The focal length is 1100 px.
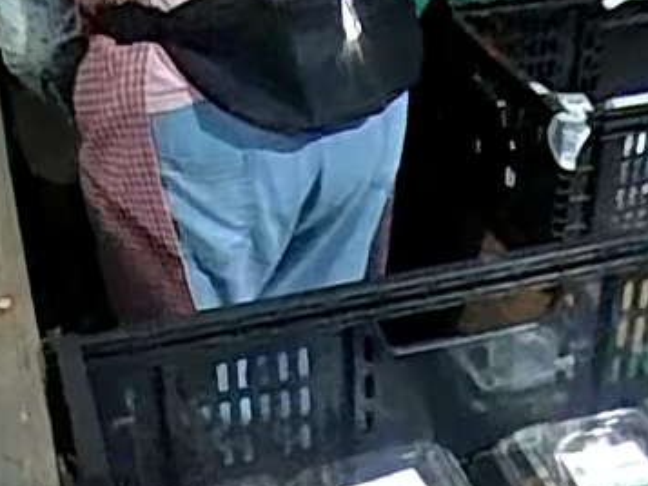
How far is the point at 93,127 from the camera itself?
1.036 m

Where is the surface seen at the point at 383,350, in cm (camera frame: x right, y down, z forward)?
(4.2, 7.9, 80.3)

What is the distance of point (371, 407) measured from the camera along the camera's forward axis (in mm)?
828

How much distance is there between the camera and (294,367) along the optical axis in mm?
788

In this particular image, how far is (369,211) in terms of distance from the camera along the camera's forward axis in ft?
3.894

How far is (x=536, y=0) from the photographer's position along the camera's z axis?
1.377m

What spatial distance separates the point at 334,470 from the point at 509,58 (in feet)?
2.422

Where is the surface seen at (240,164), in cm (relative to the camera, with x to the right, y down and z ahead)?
(-7.8, -7.2, 101.3)

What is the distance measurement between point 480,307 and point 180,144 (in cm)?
34.0

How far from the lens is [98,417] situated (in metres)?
0.756

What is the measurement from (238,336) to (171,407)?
0.072 meters

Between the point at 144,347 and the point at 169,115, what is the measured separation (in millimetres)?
313

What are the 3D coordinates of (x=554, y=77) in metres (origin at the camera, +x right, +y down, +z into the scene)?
(0.295, -0.213, 1.459)

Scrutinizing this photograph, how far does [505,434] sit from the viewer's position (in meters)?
0.879

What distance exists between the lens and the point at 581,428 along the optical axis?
0.880 meters

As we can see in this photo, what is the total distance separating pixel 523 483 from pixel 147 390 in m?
0.306

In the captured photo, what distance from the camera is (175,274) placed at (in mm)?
1091

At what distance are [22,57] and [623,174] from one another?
64.2 centimetres
